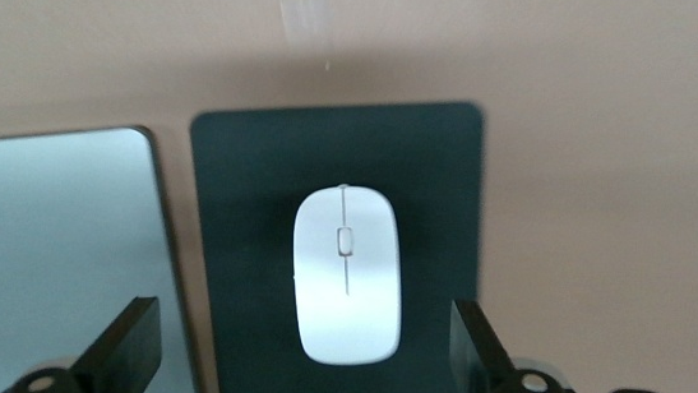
1. What forward distance along the tool axis separates the fingertips from the mouse located at (347, 243) (millimeters)? No need to be exact. Format: JSON
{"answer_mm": 106}
2. Tell me whether the mouse located at (347, 243) is left or right of the end effector. Format: JSON
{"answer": "right"}
